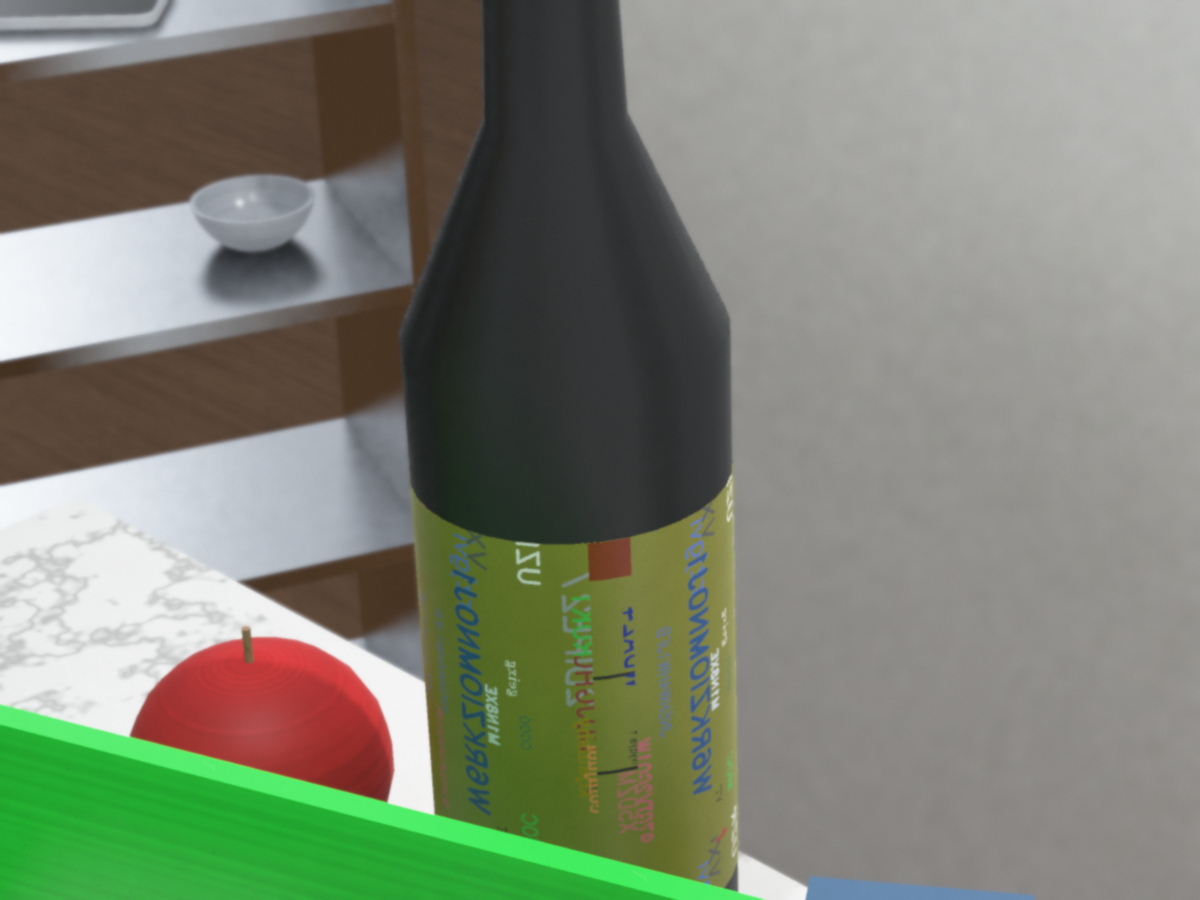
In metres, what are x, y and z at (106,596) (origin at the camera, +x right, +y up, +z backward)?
(-0.161, -0.048, -0.908)

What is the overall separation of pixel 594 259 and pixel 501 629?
9.1cm

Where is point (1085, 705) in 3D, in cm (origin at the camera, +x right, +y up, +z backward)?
(17.2, -9.0, -98.6)

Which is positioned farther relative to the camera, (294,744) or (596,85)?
(294,744)

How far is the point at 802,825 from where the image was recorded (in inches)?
44.24

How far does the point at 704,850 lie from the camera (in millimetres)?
675

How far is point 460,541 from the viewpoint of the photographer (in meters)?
0.631

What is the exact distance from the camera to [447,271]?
616 mm

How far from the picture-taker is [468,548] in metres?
0.630

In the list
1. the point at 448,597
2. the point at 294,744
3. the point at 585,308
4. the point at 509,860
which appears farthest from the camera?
the point at 294,744

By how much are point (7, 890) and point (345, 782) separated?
0.117m

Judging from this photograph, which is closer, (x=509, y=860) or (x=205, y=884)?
(x=509, y=860)

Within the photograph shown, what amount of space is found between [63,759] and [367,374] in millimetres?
1283

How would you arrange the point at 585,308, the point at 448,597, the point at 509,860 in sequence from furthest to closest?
the point at 448,597
the point at 585,308
the point at 509,860

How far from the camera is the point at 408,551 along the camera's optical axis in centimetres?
181.2

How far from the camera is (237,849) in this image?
23.55 inches

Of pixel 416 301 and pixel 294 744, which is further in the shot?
pixel 294 744

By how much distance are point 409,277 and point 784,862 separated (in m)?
0.685

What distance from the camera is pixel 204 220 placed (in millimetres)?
1765

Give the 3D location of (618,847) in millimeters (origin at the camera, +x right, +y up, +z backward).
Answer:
(4, -94, -659)

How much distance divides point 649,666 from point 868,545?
40.8 cm

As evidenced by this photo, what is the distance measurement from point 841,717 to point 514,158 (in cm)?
52.1

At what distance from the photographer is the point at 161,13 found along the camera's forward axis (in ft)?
5.398
